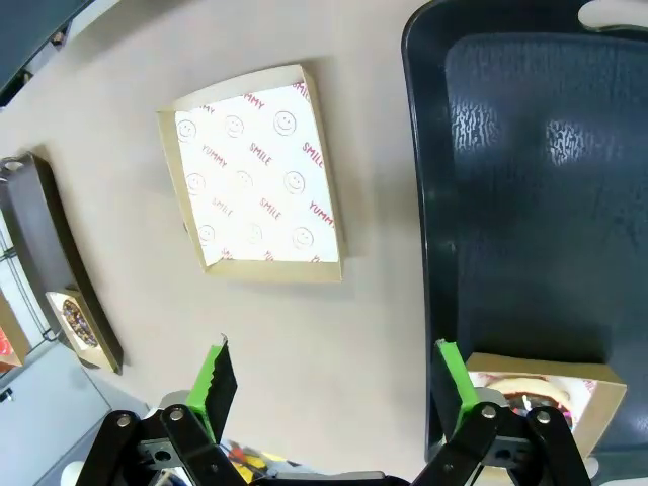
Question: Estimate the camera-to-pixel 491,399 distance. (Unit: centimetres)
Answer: Somewhere near 9.8 cm.

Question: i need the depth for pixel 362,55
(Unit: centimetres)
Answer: About 20.3 cm.

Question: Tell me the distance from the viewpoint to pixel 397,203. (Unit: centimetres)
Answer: Roughly 23.9 cm from the viewpoint.

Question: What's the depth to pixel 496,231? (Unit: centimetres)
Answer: It's roughly 21.4 cm from the lens.

